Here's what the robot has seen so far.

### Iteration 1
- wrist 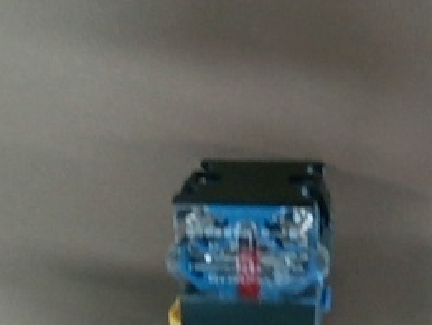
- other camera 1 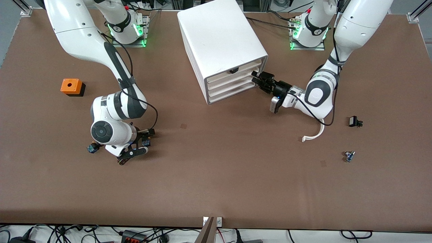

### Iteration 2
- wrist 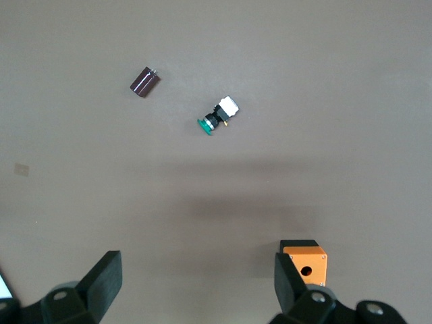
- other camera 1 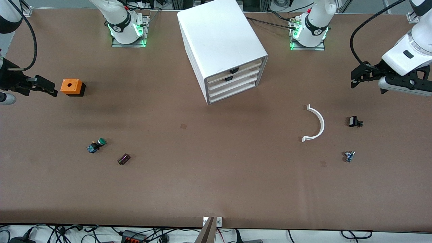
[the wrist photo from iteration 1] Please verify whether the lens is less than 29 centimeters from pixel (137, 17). Yes
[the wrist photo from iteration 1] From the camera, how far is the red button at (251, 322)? 15.1 centimeters
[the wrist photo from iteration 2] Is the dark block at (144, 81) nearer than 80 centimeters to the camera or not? Yes
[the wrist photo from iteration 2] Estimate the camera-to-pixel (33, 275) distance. 57.9 centimeters
